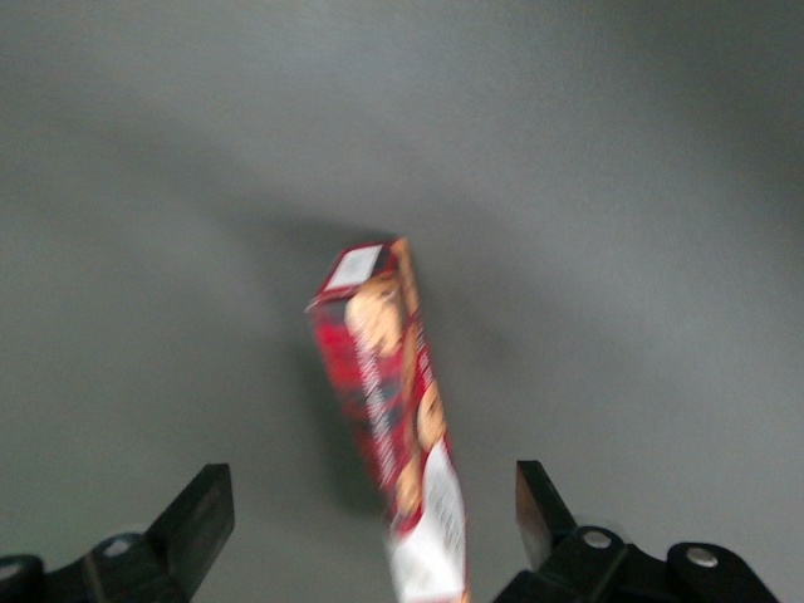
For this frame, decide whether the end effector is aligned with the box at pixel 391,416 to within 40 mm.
Yes
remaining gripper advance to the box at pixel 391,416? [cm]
About 8.6 cm, forward only.
